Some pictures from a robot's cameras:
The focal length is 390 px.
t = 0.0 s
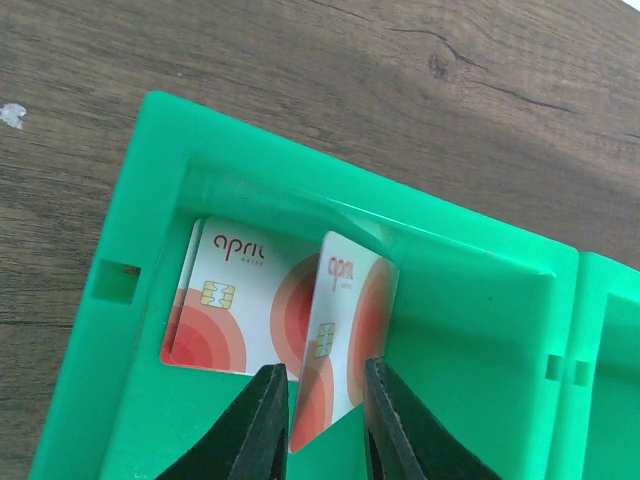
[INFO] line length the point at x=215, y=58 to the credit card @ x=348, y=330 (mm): 115
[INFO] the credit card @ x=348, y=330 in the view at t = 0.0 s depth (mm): 125
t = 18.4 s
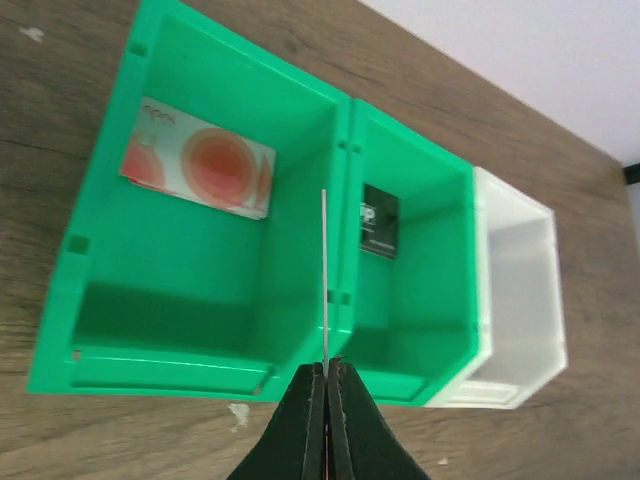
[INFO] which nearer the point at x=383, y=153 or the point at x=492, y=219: point at x=383, y=153
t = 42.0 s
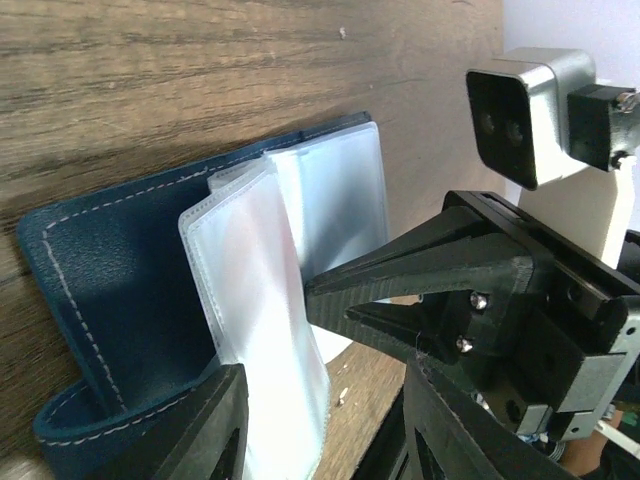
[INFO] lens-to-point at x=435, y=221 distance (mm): 168
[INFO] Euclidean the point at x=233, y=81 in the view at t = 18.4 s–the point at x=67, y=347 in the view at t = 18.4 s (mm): 156
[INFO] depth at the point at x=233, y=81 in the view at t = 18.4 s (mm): 219
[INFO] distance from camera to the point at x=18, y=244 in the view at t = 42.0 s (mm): 83
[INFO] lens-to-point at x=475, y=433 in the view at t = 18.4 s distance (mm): 361
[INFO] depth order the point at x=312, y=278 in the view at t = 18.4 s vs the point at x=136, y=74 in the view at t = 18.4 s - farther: point at x=312, y=278 in the view at t = 18.4 s
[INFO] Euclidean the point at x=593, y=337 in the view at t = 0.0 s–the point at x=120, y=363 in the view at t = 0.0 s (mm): 122
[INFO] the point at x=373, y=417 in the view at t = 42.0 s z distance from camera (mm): 240
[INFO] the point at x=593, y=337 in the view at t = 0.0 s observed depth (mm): 112
